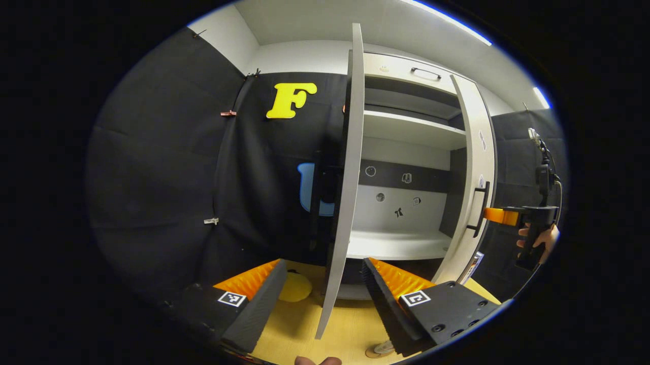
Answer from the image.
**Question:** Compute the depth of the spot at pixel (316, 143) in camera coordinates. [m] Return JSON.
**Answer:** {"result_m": 0.914}

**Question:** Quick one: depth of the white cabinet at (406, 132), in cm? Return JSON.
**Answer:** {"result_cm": 51.8}

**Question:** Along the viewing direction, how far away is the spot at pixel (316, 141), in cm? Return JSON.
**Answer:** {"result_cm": 91.4}

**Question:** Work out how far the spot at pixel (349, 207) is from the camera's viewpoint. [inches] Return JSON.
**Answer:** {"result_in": 6.4}

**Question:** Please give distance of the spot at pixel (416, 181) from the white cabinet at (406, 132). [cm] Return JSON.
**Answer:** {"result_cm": 27.7}

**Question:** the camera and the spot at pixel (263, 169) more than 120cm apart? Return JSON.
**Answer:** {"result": false}

